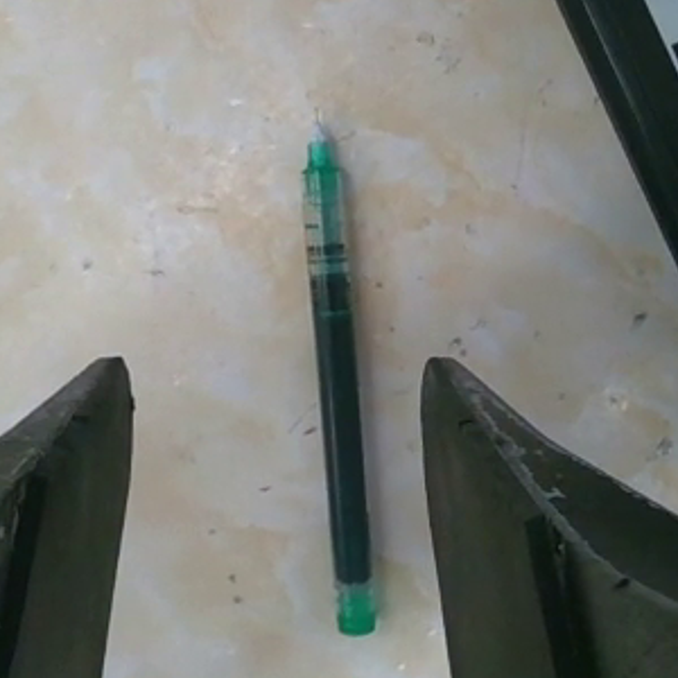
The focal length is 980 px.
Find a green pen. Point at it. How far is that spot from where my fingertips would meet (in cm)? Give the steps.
Where the fingertips would meet: at (277, 379), depth ≈ 14.9 cm
Green pen: at (340, 401), depth ≈ 22.9 cm
Ahead = object depth - fingertip depth = 22.9 - 14.9 = 8.0 cm
Right of the fingertips ≈ 1.2 cm
Down from the fingertips ≈ 1.6 cm
Straight-line distance = √(ahead² + right² + down²) = √(8.0² + 1.2² + 1.6²) = 8.2 cm
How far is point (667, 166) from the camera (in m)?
0.199
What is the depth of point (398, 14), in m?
0.227
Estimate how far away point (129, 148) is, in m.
0.241
